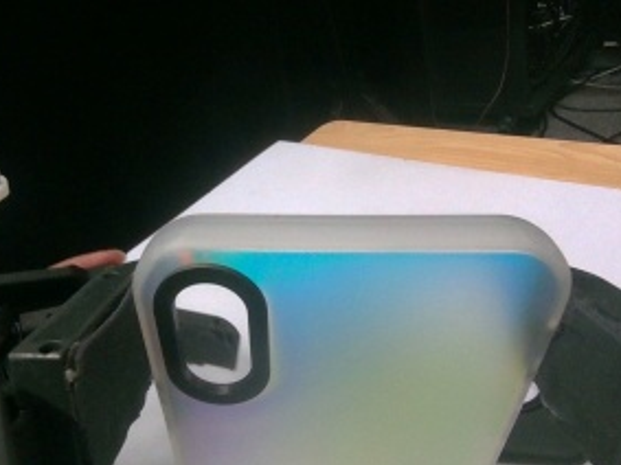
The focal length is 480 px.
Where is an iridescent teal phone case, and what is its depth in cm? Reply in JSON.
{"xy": [402, 310], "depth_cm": 7.1}
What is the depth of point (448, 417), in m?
0.082
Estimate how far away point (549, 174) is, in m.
0.432
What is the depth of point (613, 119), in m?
1.513
